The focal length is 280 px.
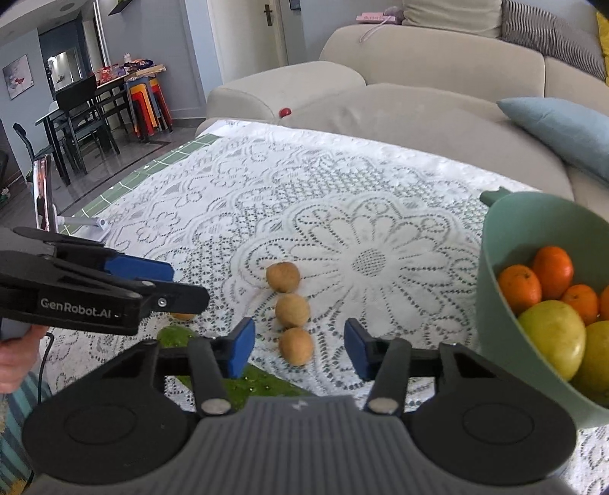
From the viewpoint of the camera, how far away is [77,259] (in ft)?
0.506

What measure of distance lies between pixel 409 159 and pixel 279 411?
0.435 metres

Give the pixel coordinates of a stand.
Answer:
(42, 190)

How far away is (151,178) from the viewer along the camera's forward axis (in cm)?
47.9

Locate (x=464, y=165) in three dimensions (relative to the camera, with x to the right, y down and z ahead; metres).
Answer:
(0.259, -0.144, 0.381)

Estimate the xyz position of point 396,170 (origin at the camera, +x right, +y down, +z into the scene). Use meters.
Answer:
(0.137, -0.125, 0.382)

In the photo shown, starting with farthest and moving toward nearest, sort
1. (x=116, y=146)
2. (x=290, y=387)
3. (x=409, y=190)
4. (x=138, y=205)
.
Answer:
(x=116, y=146) → (x=138, y=205) → (x=409, y=190) → (x=290, y=387)

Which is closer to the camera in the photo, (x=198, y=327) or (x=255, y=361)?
(x=255, y=361)

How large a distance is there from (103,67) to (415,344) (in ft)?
13.880

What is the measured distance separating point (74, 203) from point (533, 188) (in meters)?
2.623

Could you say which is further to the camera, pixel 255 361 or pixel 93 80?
pixel 93 80

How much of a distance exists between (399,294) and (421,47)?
1.125m

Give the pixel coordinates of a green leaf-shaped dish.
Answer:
[259,383]

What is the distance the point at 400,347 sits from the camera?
0.294 feet

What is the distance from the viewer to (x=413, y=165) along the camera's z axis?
0.389 m

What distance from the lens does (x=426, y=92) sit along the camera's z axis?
71.3 centimetres

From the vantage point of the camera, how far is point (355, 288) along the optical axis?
0.236m

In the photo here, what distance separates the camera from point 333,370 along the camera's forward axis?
0.185 m

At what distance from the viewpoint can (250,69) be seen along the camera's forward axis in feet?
7.365
